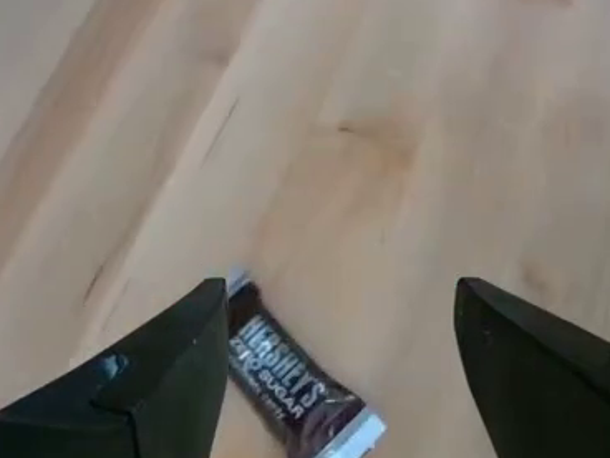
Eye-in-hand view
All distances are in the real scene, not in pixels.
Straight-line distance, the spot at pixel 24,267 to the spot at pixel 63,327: 3.0cm.
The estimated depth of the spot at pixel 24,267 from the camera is 20.7cm.
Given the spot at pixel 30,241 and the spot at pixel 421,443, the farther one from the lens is the spot at pixel 30,241.
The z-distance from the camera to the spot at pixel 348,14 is 24.1cm.
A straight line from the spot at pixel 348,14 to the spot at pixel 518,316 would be 19.0cm long.
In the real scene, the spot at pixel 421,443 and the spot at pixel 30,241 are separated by 16.3cm, point to point.
